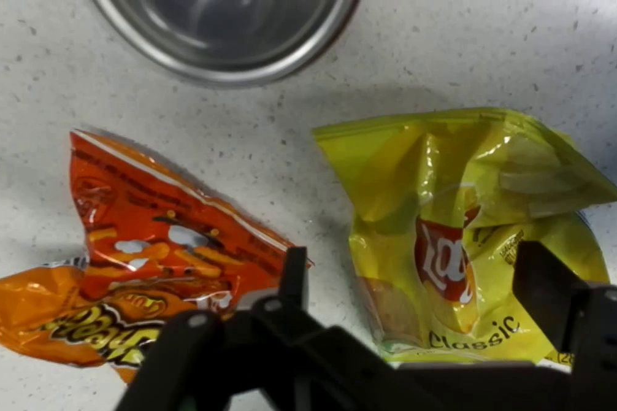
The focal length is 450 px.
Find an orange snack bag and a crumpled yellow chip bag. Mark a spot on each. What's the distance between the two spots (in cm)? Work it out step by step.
Orange snack bag: at (178, 245), depth ≈ 18.7 cm
Crumpled yellow chip bag: at (454, 245), depth ≈ 16.2 cm
Gap in the image plane ≈ 10.8 cm
Depth gap = 18.7 - 16.2 = 2.5 cm
Straight-line distance = √(gap in the image plane² + depth gap²) = √(10.8² + 2.5²) = 11.1 cm
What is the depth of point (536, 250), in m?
0.156
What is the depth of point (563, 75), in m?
0.185
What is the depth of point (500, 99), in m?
0.191
